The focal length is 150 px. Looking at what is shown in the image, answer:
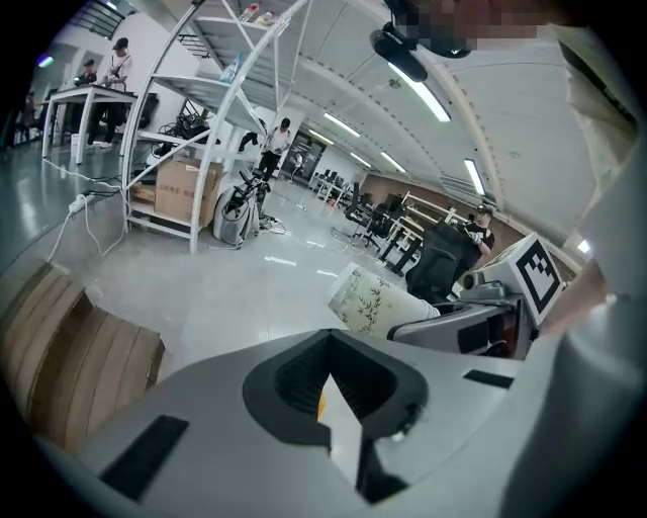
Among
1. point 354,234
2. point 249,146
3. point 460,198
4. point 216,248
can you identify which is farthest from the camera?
point 249,146

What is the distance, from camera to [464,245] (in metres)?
1.239

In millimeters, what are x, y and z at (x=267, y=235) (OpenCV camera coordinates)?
(-616, -229, 1550)

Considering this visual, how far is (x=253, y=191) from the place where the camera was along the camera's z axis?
4.431 ft

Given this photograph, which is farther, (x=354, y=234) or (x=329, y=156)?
(x=329, y=156)

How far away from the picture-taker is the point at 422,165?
4.062 metres

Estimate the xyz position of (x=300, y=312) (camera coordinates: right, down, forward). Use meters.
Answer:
(-0.157, 0.354, 0.932)

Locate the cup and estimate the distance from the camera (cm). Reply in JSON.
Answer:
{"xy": [369, 300], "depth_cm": 13.2}

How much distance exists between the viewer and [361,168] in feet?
16.777

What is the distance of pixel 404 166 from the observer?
191.67 inches

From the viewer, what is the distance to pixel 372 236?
3.588 metres

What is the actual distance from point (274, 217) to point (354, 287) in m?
2.167

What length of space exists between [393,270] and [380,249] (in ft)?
2.771

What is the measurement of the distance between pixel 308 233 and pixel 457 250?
1.838 m

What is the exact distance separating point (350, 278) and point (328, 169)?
229.57 inches

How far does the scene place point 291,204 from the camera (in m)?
3.121

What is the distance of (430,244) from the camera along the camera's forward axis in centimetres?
127.8

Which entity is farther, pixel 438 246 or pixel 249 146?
pixel 249 146
